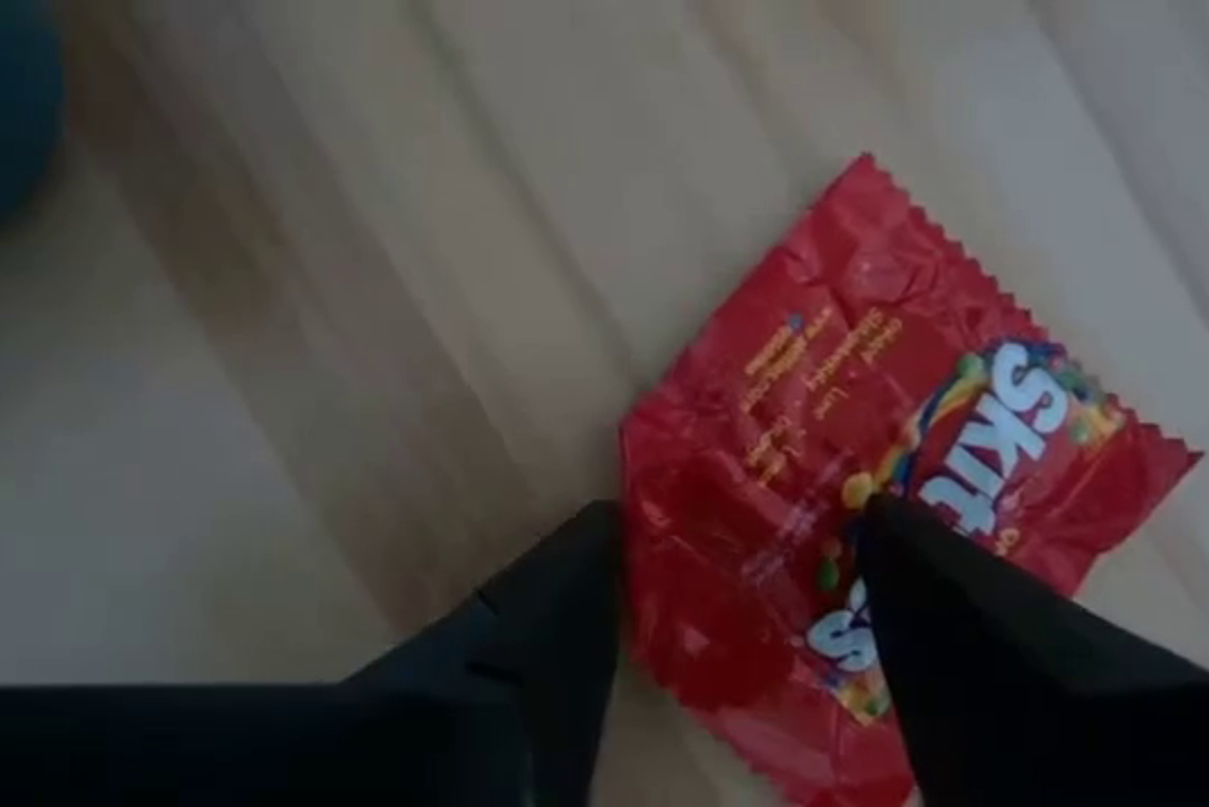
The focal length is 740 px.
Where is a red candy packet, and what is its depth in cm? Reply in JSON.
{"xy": [871, 378], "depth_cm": 10.1}
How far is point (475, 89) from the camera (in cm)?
10.4
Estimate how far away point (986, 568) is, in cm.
7.9
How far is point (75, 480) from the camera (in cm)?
9.4
